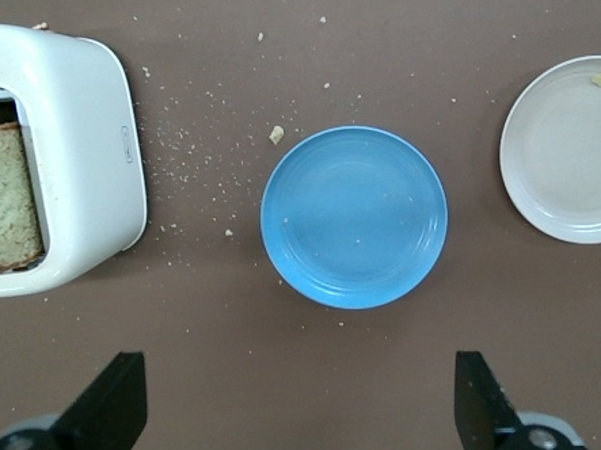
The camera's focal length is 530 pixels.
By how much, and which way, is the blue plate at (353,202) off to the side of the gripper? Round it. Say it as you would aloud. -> Three centimetres to the right
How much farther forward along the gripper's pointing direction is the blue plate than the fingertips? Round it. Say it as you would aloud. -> Forty-one centimetres
